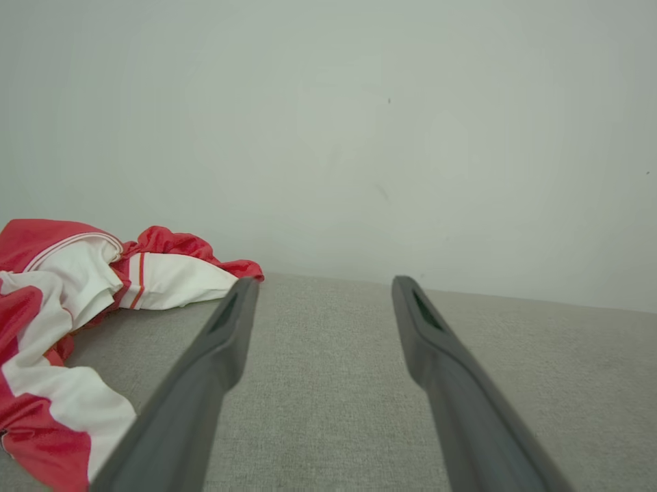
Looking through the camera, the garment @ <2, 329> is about 19 centimetres away.
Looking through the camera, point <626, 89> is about 61 centimetres away.
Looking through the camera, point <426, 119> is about 61 centimetres away.
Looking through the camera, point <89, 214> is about 63 centimetres away.
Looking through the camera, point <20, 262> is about 27 centimetres away.
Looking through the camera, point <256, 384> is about 25 centimetres away.
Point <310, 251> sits 70 centimetres from the camera.
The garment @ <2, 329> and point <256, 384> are 16 centimetres apart.
